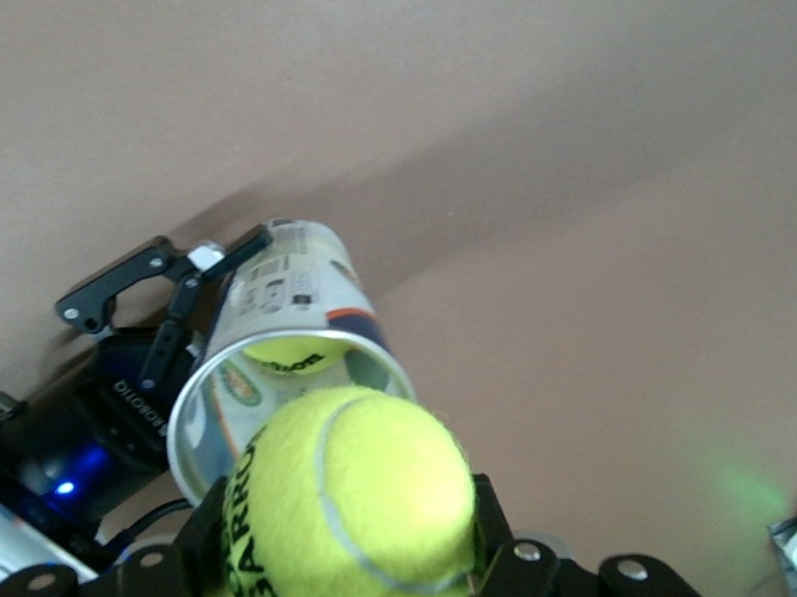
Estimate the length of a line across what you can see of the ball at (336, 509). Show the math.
Physical span: about 6.0 cm
Edges: (222, 509), (474, 509)
Span in the image = 474 - 222 = 252 px
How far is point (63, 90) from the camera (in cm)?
29.8
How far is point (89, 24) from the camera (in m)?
0.29
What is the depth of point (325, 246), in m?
0.28
